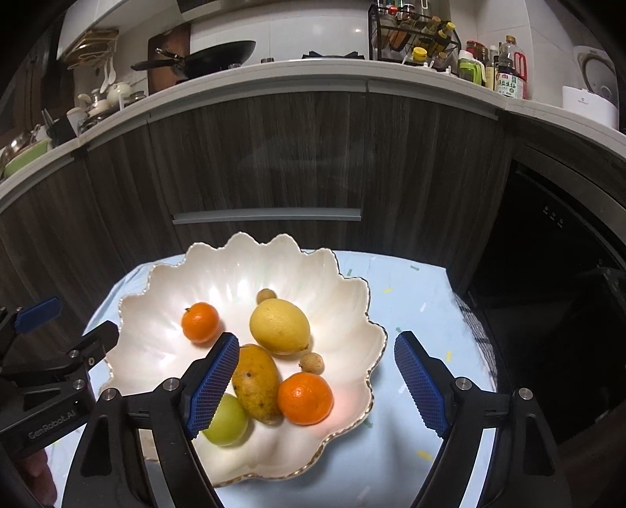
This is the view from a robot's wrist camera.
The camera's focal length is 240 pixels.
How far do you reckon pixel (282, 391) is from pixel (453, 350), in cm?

About 18.9 cm.

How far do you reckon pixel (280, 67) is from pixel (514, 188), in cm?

About 62.3 cm.

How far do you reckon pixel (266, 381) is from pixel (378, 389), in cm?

About 11.0 cm.

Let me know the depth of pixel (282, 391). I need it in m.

Depth: 0.172 m.

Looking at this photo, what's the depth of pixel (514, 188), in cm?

43.1 cm or so.

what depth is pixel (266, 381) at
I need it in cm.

I'd say 17.9 cm.

